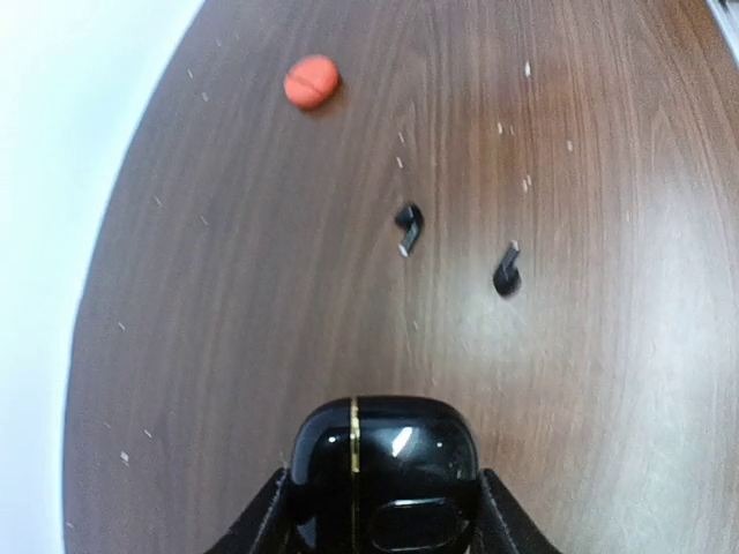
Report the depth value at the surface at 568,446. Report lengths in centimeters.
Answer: 18.4cm
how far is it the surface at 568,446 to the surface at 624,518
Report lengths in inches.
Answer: 2.3in
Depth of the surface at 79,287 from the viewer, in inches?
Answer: 16.0in
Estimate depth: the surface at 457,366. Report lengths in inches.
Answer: 8.6in
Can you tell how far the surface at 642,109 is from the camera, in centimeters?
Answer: 20.6cm
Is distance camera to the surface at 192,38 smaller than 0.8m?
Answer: yes
